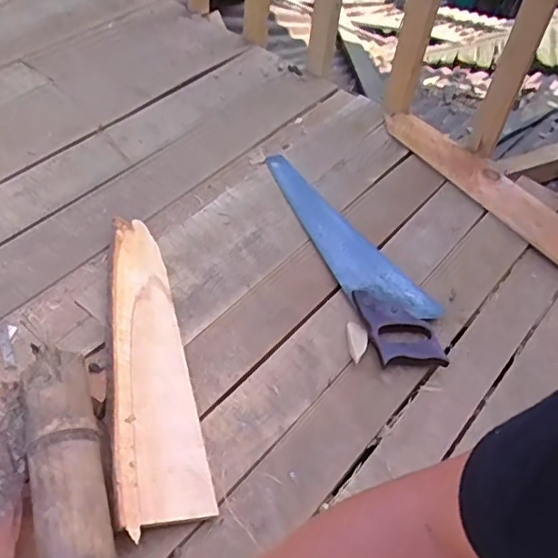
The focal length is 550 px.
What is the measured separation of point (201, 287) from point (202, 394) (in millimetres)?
185

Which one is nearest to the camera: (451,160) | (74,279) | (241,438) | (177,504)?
(177,504)

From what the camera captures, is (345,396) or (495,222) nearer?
(345,396)

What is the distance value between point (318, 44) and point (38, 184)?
0.689m

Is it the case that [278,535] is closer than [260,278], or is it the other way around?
[278,535]

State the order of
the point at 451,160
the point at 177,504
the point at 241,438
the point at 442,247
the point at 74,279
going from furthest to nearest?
1. the point at 451,160
2. the point at 442,247
3. the point at 74,279
4. the point at 241,438
5. the point at 177,504

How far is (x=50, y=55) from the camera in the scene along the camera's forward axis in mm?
1240

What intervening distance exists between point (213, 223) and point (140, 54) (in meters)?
0.553

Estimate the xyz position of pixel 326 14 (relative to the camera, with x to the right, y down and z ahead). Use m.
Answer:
(0.103, -0.573, 1.212)

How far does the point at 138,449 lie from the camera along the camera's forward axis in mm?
640

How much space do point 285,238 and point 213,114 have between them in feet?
1.245

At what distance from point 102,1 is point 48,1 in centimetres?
15.1

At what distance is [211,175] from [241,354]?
0.395 metres

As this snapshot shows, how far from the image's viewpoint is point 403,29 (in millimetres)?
1143

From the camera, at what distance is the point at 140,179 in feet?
3.329

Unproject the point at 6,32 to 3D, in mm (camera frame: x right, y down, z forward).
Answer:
(-646, -585, 1324)

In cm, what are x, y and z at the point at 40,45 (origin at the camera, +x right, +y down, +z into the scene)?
(-53.9, -52.6, 125.9)

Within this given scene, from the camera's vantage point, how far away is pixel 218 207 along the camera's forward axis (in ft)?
3.167

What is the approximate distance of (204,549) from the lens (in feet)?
1.998

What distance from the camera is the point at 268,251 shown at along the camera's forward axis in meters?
0.911

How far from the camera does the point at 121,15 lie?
136.5cm

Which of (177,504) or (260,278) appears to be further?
(260,278)

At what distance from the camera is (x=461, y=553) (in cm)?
29.2
